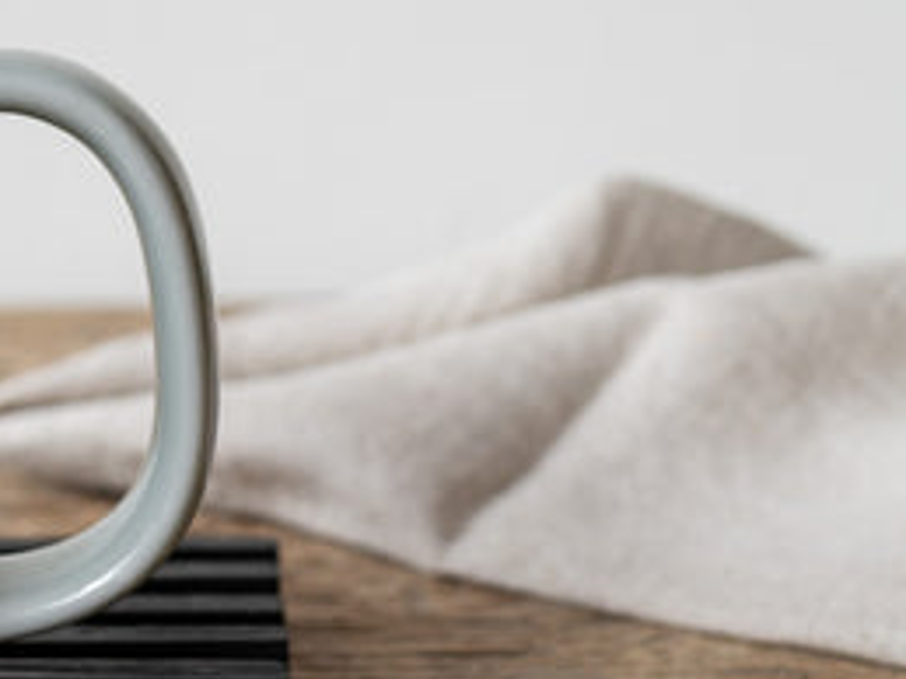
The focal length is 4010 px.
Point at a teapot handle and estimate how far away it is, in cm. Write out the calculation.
Location: (180, 351)
Endpoints: (89, 610), (96, 78)
Apparent size = sqrt((96 - 89)^2 + (610 - 78)^2) = 532 px
Physical size: about 7.8 cm
Depth = focal length * physical size / apparent size = 4010 * 7.8 / 532 = 58.8 cm
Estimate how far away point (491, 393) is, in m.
0.759
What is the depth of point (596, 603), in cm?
70.5
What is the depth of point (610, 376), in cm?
77.0
